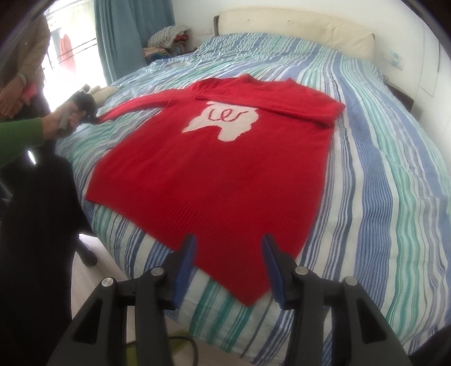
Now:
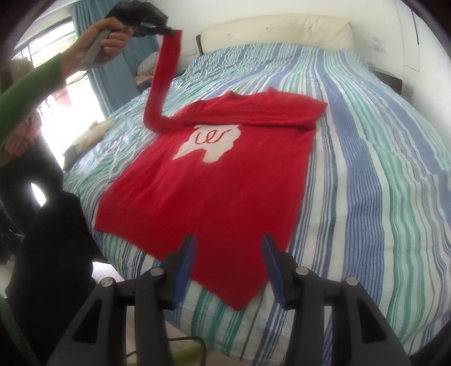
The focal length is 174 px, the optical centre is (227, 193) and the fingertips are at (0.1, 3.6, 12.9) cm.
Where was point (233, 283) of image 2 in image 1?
[245, 275]
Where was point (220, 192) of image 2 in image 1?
[236, 174]
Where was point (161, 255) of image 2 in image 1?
[163, 238]
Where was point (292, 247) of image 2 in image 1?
[308, 243]
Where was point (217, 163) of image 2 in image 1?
[233, 143]
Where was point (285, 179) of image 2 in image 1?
[304, 171]
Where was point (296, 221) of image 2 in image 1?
[315, 215]
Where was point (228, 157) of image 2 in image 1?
[245, 138]
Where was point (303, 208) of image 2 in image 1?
[322, 204]
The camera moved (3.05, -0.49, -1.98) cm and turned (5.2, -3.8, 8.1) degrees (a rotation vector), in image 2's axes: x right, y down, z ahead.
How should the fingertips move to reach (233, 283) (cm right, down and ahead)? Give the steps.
Match in image 1: (245, 275)
Lens distortion: significant, but it mostly cancels in the depth
With the camera's turn undone = (245, 275) rotated by (-5.2, 3.8, -8.1) degrees = (271, 292)
Shift in x = 271 - 233 = 38 px
Pixels from centre = 271 - 227 = 44 px
Depth = (focal length * move right - pixels from centre * move ahead) / shift = (174 * 3.05 - 44 * (-1.98)) / 38 = (530.7 - (-87.12)) / 38 = 617.82 / 38 = 16.3 cm
Right of the camera ≈ 0.6 cm
Down from the camera ≈ 9.2 cm
Offset = (right, down, depth) - fingertips = (0.6, 9.2, 16.3) - (0.1, 3.6, 12.9) = (0.5, 5.6, 3.4) cm
Would the fingertips close on that exact spot? no
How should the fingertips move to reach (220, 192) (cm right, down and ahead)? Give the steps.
Match in image 1: (236, 174)
Lens distortion: small
With the camera's turn undone = (236, 174) rotated by (-5.2, 3.8, -8.1) degrees = (246, 188)
Shift in x = 246 - 220 = 26 px
Pixels from centre = 246 - 227 = 19 px
Depth = (focal length * move right - pixels from centre * move ahead) / shift = (174 * 3.05 - 19 * (-1.98)) / 26 = (530.7 - (-37.62)) / 26 = 568.32 / 26 = 21.9 cm
Right of the camera = (x - centre x) * depth / focal length = (220 - 227) * 21.9 / 174 = -0.9 cm
Down from the camera = (y - centre y) * depth / focal length = (192 - 193) * 21.9 / 174 = -0.1 cm
Offset = (right, down, depth) - fingertips = (-0.9, -0.1, 21.9) - (0.1, 3.6, 12.9) = (-1.0, -3.7, 9.0) cm
Would the fingertips close on that exact spot? no
